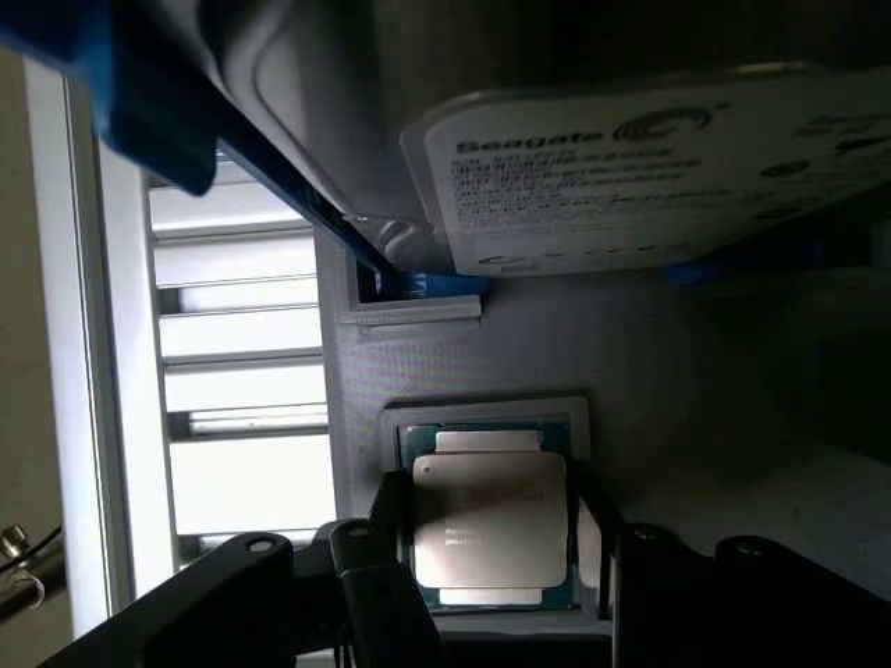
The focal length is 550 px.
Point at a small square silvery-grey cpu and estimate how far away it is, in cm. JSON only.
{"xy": [490, 508], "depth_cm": 14.5}
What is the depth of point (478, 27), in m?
0.033
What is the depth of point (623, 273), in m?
0.159
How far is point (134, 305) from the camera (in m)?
0.174
